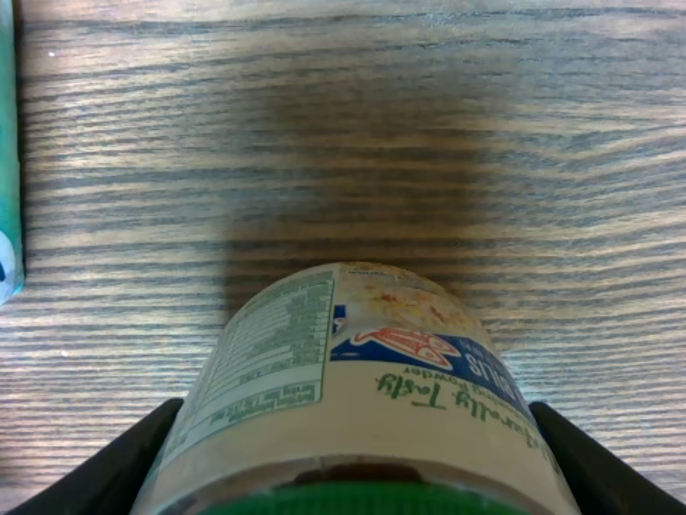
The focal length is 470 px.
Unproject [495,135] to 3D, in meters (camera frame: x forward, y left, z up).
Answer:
(0.093, -0.031, 0.025)

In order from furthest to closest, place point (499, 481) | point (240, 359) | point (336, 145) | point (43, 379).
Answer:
1. point (43, 379)
2. point (336, 145)
3. point (240, 359)
4. point (499, 481)

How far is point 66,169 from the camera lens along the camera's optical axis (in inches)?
4.09

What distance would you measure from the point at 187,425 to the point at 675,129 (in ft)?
0.341

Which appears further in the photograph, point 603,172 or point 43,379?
point 43,379

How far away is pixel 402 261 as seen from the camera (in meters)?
0.104

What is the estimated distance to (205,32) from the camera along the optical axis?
91 millimetres

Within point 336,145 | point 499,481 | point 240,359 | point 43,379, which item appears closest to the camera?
point 499,481

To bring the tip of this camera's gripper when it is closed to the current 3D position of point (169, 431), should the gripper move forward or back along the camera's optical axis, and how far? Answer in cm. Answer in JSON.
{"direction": "back", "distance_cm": 2.0}

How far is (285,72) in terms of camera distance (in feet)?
0.303

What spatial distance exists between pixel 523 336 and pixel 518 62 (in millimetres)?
61

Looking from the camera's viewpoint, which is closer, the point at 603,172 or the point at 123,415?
the point at 603,172

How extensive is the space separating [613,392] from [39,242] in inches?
5.62

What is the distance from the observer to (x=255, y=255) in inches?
4.21

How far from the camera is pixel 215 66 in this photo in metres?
0.093

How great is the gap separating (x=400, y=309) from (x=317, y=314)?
0.014 m

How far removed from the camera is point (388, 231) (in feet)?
0.334

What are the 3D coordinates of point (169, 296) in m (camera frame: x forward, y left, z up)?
(0.113, 0.041, -0.009)

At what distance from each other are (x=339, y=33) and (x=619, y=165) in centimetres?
6.3

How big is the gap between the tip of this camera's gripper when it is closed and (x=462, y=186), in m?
0.053

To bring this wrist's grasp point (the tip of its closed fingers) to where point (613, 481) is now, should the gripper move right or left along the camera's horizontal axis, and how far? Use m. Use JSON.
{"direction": "right", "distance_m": 0.032}

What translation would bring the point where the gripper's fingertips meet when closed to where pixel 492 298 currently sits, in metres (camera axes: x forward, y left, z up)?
(0.011, -0.030, 0.025)

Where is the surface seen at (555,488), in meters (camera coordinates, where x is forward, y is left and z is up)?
(0.060, -0.028, -0.031)

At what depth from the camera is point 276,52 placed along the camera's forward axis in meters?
0.091

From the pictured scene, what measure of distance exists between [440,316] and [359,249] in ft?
0.094

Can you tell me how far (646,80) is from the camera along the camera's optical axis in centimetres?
8.6
